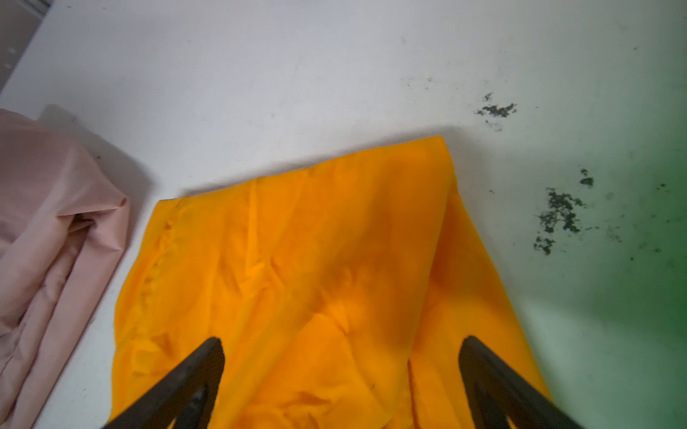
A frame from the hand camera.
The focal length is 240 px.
The range from the camera to point (497, 222) is 18.3 cm.
Behind point (480, 373), at a greater camera distance, sits point (493, 114), by 12.1 cm.
The additional distance from the camera to point (177, 84), beyond point (567, 70), is 11.7 cm.
From the viewpoint of this photo, point (614, 380) is 14.5 cm away.
In this image, the depth of point (494, 240) is roughly 18.0 cm.
